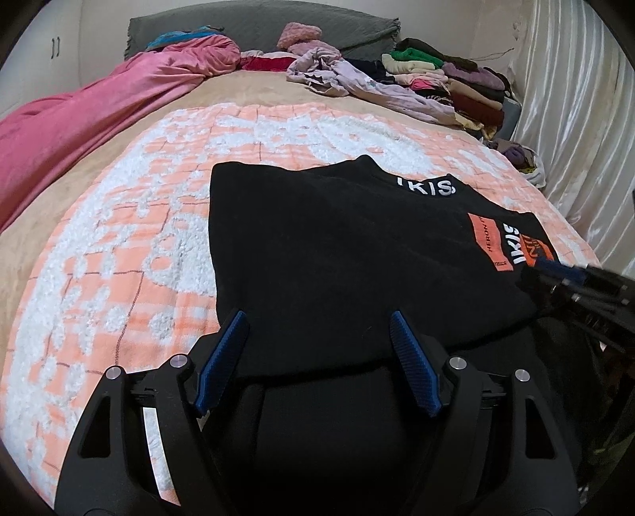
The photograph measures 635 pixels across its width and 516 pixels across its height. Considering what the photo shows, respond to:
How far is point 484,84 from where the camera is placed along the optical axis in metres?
1.150

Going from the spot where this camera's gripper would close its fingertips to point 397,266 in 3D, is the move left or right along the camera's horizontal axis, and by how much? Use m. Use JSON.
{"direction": "right", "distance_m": 0.049}

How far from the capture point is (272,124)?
365 mm

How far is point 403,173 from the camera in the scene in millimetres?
300

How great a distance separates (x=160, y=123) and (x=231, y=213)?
403 mm

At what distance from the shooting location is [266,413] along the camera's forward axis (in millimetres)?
90

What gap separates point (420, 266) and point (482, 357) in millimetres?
77

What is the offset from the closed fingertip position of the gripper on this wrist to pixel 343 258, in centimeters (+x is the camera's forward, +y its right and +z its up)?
(0.8, 1.5, 3.2)

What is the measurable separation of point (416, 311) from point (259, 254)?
9.6cm

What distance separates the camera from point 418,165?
33.2 centimetres

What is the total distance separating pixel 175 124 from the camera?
358mm

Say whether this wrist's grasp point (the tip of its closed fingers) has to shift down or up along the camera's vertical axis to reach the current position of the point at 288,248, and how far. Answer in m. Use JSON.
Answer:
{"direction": "up", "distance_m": 0.037}

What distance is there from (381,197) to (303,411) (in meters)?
0.175

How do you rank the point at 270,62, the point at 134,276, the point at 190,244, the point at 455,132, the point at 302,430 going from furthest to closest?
the point at 270,62 > the point at 455,132 > the point at 190,244 > the point at 134,276 > the point at 302,430

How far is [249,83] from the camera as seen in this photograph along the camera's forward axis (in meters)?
0.729

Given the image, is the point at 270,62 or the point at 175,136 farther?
the point at 270,62

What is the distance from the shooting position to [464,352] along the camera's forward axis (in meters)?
0.123

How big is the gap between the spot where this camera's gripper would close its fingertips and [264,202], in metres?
0.082

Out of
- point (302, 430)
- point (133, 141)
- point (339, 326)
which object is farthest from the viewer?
point (133, 141)

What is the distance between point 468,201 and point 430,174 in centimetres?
8.1

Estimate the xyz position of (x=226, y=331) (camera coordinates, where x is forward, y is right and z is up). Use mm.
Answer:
(90, -36, -31)

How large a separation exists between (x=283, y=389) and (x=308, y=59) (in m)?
1.084

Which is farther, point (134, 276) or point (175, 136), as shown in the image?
point (175, 136)

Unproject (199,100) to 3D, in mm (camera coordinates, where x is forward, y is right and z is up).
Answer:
(520, -325, 420)

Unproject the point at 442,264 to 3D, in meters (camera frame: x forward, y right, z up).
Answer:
(0.159, 0.090, -0.009)

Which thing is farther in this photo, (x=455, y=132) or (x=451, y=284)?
(x=455, y=132)

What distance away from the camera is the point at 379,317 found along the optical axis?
0.120 m
